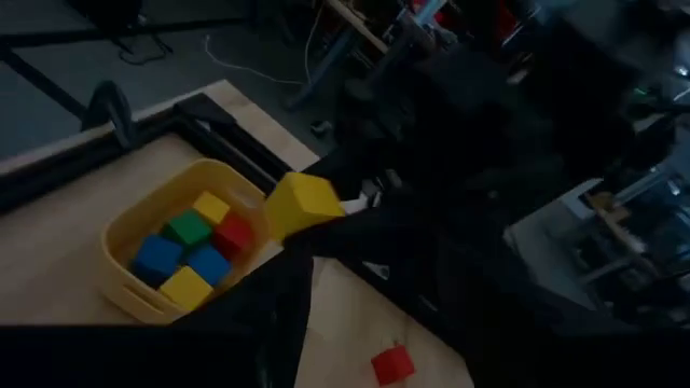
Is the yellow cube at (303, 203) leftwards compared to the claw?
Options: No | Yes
Yes
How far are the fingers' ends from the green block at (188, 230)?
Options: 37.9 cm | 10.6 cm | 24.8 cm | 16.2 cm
24.8 cm
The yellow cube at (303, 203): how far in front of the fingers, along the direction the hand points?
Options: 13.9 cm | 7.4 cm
7.4 cm
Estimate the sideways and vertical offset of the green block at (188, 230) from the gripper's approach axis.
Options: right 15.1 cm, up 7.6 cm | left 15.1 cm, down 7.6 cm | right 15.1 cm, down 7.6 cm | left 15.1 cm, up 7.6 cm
left 15.1 cm, down 7.6 cm
